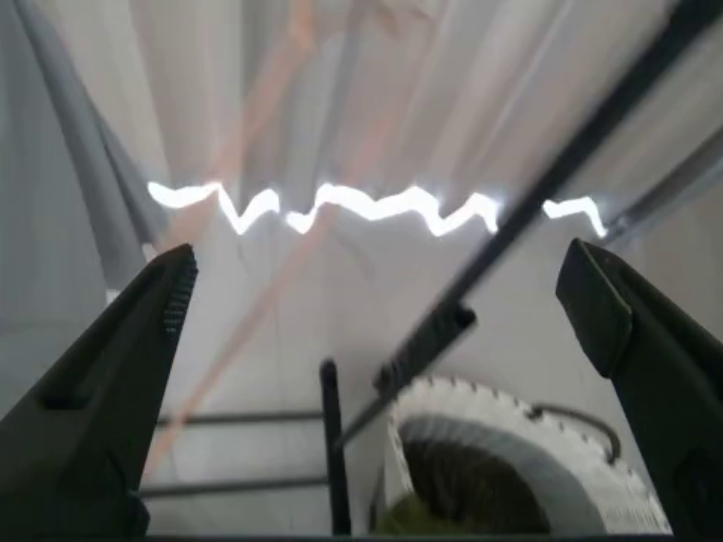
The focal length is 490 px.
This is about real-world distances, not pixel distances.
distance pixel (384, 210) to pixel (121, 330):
126.1cm
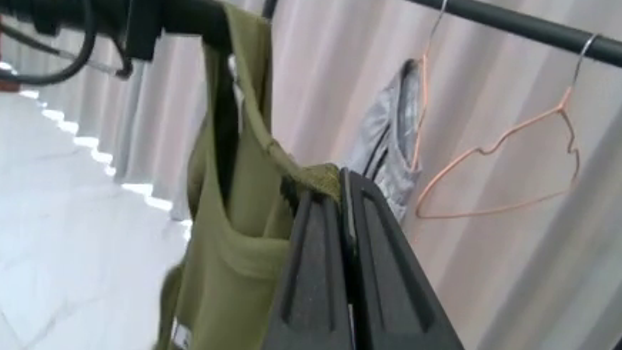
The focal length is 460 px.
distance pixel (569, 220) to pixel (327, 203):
112.9cm
